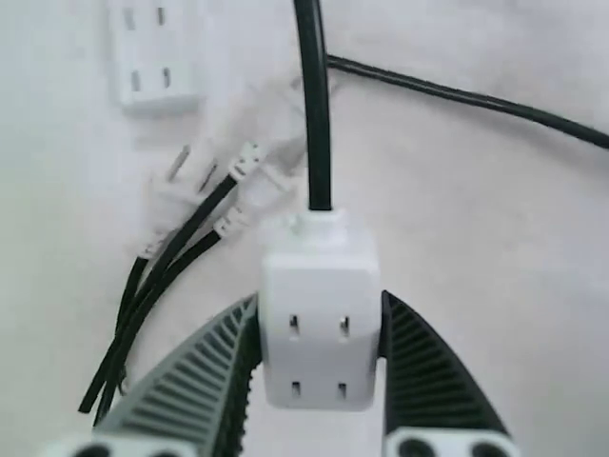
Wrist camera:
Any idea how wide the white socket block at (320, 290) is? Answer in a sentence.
For the white socket block at (320, 290), the width is 3.1 centimetres.

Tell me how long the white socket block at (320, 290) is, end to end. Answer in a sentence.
The longest side of the white socket block at (320, 290) is approximately 5.4 centimetres.

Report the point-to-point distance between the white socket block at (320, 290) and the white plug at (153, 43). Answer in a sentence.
The estimated distance from the white plug at (153, 43) to the white socket block at (320, 290) is 13.5 centimetres.

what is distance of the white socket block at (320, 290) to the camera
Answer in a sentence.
The white socket block at (320, 290) lies at roughly 10.7 centimetres from the camera.

